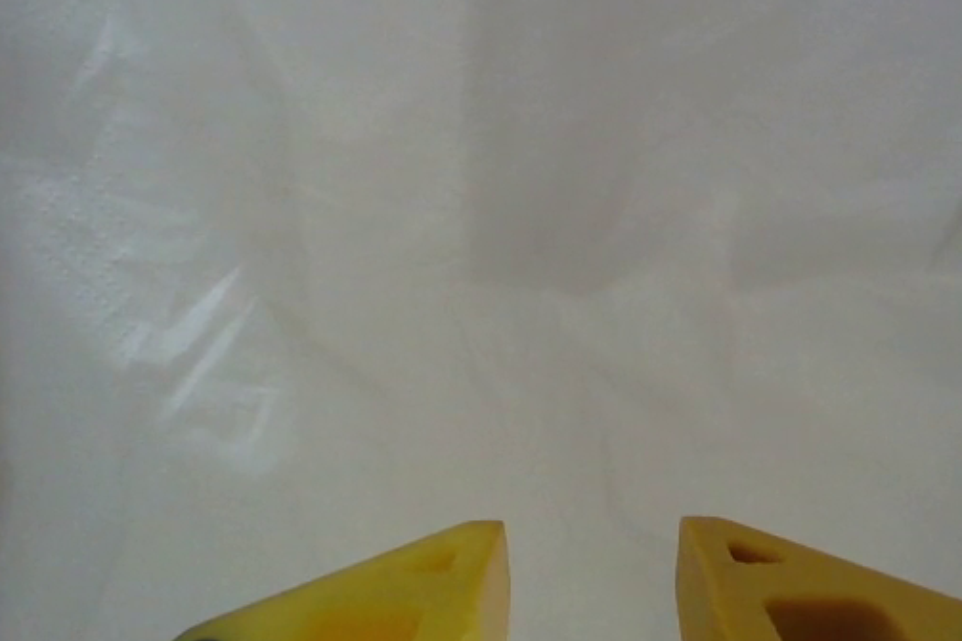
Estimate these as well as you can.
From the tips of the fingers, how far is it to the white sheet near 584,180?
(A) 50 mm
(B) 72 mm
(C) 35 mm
(A) 50 mm
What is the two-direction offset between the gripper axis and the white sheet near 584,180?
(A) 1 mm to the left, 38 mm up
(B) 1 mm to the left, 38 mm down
(A) 1 mm to the left, 38 mm up
